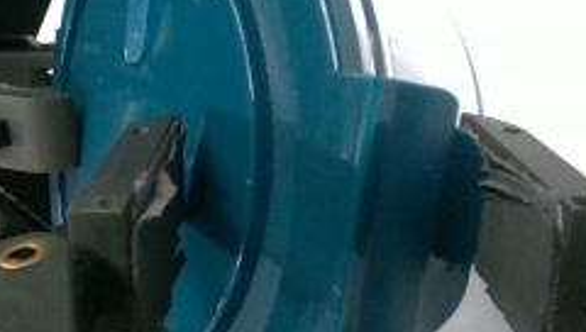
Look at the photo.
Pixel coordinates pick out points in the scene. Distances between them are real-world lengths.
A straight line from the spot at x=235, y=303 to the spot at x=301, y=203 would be 25 millimetres long.
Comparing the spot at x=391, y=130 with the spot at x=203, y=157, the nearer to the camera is the spot at x=391, y=130.
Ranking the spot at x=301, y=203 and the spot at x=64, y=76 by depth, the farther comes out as the spot at x=64, y=76.
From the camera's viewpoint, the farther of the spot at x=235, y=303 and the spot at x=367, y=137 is the spot at x=235, y=303.
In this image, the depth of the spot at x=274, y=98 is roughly 83 millimetres.
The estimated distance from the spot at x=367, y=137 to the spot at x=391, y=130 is 4 millimetres.
